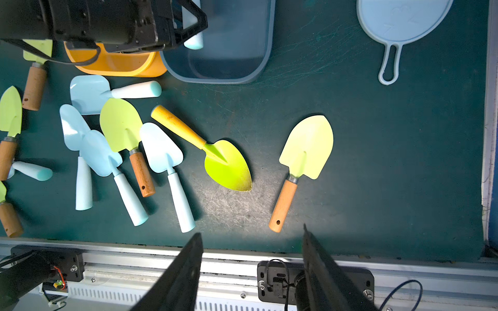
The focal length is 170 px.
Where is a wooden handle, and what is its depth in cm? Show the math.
Pixel: (140, 169)
Edge pixels: (134, 152), (150, 195)
Apparent size = sqrt((150 - 134)^2 + (195 - 152)^2) = 46 px
Actual size: about 8.3 cm
Distance from the camera = focal length * actual size / apparent size = 170 * 8.3 / 46 = 30.7 cm
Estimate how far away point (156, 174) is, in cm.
35.2
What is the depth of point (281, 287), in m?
0.31
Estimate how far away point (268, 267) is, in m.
0.32
